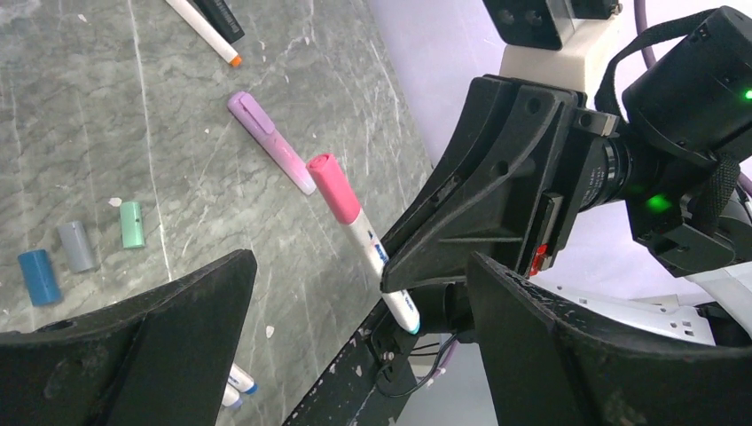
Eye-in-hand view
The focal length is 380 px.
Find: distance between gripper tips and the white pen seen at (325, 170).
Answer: About 3.7 centimeters.
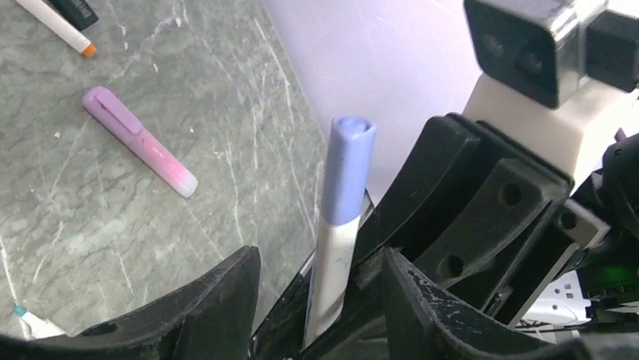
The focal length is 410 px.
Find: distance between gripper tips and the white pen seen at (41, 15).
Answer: About 31.3 centimeters.
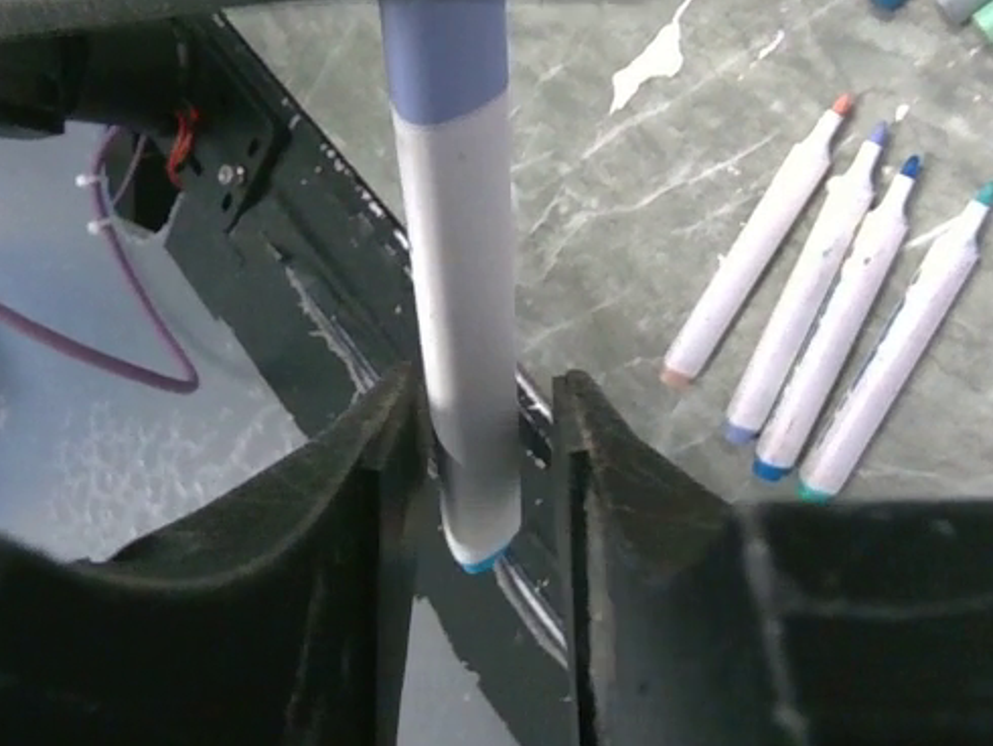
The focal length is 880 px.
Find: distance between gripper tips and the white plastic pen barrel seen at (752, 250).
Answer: About 16.3 centimeters.
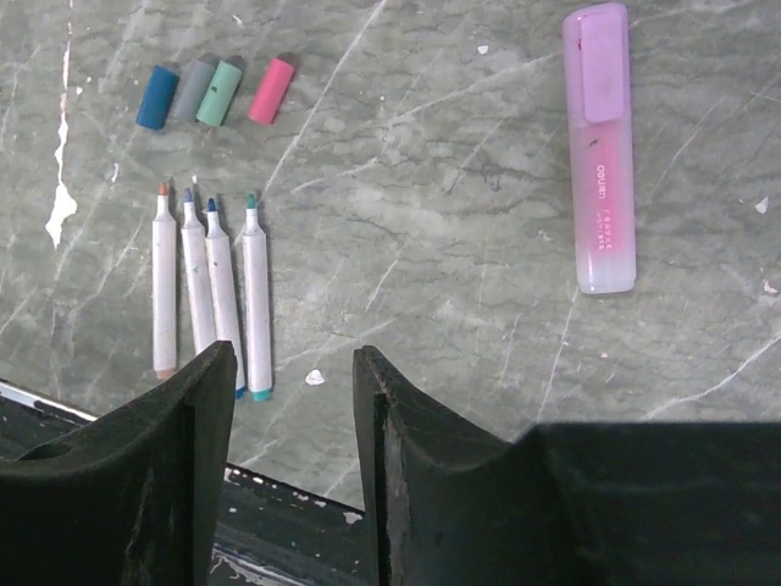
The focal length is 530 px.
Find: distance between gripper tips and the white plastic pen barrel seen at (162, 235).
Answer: About 16.5 centimeters.
